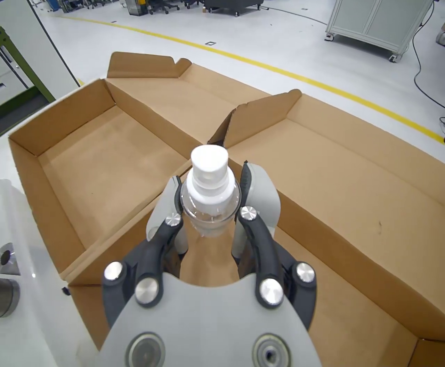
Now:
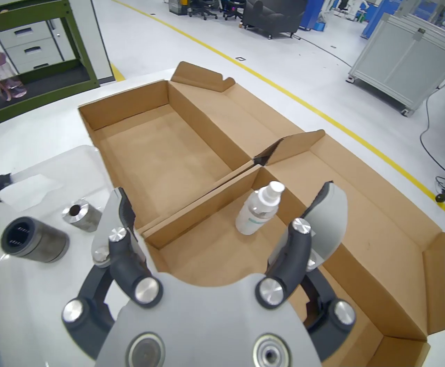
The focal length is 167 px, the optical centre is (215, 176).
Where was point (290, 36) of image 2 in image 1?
[257, 8]
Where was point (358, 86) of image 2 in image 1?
[338, 42]
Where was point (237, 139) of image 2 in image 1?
[186, 125]
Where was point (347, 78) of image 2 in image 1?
[325, 37]
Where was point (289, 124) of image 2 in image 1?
[259, 94]
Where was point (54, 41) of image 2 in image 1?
[14, 74]
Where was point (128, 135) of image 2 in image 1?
[72, 152]
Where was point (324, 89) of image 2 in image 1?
[304, 54]
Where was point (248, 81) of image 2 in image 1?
[222, 64]
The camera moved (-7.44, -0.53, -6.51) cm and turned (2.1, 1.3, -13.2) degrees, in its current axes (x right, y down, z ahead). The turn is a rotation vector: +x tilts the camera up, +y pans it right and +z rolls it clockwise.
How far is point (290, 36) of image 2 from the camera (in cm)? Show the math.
Same point in image 1: (257, 8)
Lens distortion: too large to triangulate
Depth by eye ~ 325.4 cm
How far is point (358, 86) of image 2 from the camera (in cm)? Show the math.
Same point in image 1: (338, 42)
Lens distortion: too large to triangulate
Depth by eye ~ 223.2 cm
